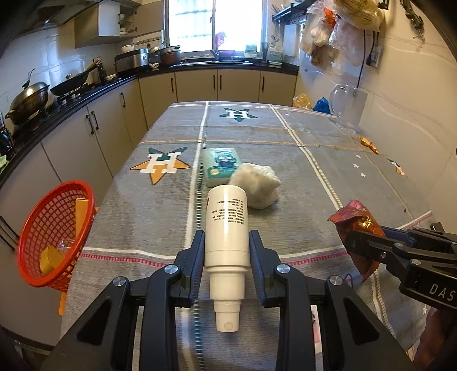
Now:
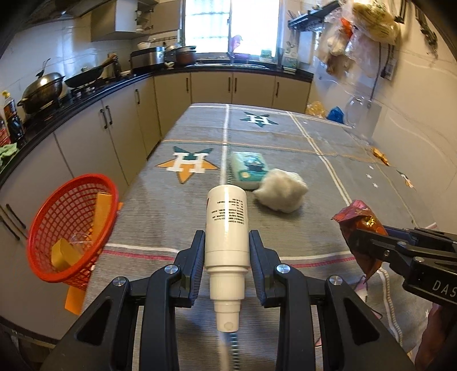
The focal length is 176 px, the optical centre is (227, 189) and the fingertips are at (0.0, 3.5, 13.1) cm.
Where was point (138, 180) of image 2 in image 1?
[113, 184]
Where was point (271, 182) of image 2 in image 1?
[238, 178]
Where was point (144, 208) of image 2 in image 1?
[116, 211]
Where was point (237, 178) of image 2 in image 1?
[206, 175]
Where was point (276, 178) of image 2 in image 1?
[243, 173]
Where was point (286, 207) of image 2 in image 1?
[256, 203]
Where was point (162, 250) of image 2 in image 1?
[130, 252]
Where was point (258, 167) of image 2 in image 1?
[229, 162]
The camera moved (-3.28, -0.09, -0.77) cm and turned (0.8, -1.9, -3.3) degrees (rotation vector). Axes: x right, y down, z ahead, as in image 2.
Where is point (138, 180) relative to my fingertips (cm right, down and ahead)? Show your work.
In image 1: (113, 184)
Lens distortion: too large to triangulate
Depth by eye ≈ 24.8 cm
Right of the camera ≈ -13.8 cm
Down from the camera ≈ -1.4 cm
Offset = (right, down, depth) - fingertips = (-13.8, -1.4, 24.8) - (0.0, 3.5, 13.1) = (-13.8, -4.9, 11.7) cm
Would the fingertips close on that exact spot? no
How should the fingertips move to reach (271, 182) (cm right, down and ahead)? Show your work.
In image 1: (238, 178)
Lens distortion: small
With the camera's turn undone = (238, 178) rotated by (-0.8, 1.9, 3.3) degrees = (244, 181)
Parallax in x = 244 - 271 = -27 px
Pixels from centre = 244 - 227 = 17 px
Depth = (focal length * move right - pixels from centre * move ahead) / parallax = (176 * (-3.28) - 17 * (-0.77)) / (-27) = (-577.28 - (-13.09)) / (-27) = -564.19 / (-27) = 20.9 cm
Right of the camera ≈ 5.4 cm
Down from the camera ≈ -0.8 cm
Offset = (right, down, depth) - fingertips = (5.4, -0.8, 20.9) - (0.0, 3.5, 13.1) = (5.4, -4.3, 7.8) cm
Would the fingertips close on that exact spot? no
